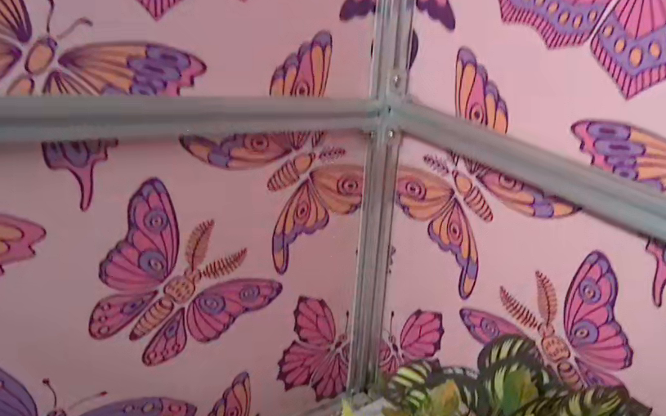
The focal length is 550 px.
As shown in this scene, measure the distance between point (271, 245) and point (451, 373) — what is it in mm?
327

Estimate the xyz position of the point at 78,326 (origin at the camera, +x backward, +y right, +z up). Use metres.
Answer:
(-0.636, -0.248, -0.119)

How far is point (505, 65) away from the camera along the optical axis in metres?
0.60

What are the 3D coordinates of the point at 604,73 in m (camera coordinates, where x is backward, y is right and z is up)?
(-0.500, 0.258, 0.122)

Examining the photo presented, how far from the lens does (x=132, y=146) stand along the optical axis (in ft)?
2.02

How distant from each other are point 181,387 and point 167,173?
251 millimetres

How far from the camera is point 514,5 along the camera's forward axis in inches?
22.85

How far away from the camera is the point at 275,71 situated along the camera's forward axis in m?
0.67

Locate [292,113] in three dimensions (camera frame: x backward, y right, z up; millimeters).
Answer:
(-663, -36, 94)

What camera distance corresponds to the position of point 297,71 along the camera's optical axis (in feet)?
2.24

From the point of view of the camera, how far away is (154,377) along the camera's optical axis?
0.70 metres

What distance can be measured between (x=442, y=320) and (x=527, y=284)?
16.2 cm

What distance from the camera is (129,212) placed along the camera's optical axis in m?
0.63

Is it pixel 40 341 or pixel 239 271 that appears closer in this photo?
pixel 40 341

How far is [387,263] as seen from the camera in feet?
2.65

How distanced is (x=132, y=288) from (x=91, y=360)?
0.272 feet

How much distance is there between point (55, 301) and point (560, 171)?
20.00 inches

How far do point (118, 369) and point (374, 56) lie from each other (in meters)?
0.45

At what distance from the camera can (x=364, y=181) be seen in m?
0.78
